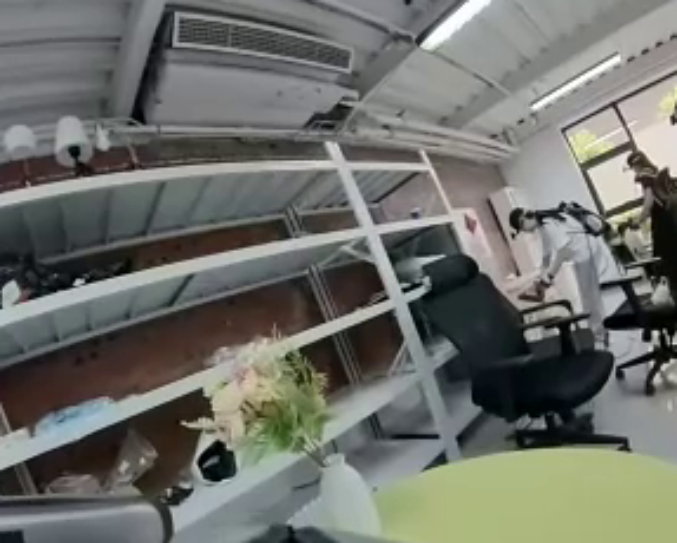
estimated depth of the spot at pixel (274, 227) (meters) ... 2.54
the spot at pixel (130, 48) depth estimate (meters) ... 1.67
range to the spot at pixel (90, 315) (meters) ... 1.37
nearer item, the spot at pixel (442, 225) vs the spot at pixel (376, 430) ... spot at pixel (376, 430)
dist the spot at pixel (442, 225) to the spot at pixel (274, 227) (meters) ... 1.27
